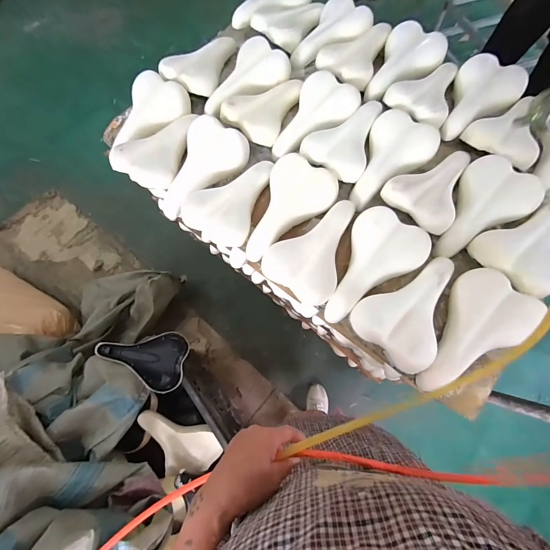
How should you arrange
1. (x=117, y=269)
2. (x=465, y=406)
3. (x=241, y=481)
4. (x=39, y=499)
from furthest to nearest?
(x=117, y=269)
(x=39, y=499)
(x=465, y=406)
(x=241, y=481)

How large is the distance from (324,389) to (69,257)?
55.56 inches

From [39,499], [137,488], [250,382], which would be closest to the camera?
[39,499]

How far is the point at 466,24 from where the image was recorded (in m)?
1.498

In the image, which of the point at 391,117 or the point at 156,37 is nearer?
the point at 391,117

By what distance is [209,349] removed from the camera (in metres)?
1.297

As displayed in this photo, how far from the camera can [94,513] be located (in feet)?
1.958

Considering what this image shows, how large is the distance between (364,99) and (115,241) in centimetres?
132.2

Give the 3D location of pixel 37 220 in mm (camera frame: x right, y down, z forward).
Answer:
(-1284, -295, 1554)

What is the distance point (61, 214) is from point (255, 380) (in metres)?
1.364

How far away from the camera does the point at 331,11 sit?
0.819m

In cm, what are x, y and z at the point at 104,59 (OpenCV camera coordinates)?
(-114.9, -145.2, 194.0)

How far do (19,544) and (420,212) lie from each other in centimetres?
101.9

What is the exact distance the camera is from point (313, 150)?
666mm

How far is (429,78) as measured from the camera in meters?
0.688

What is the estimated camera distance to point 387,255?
56.3cm

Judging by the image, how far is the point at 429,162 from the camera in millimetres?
702

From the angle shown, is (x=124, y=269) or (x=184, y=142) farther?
(x=124, y=269)

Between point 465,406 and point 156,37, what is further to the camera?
point 156,37

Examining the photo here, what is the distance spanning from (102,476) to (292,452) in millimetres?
584

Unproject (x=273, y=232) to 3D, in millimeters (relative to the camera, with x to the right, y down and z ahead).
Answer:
(-4, -95, 637)

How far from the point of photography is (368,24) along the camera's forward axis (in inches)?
30.75

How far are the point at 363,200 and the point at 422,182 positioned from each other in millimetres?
125
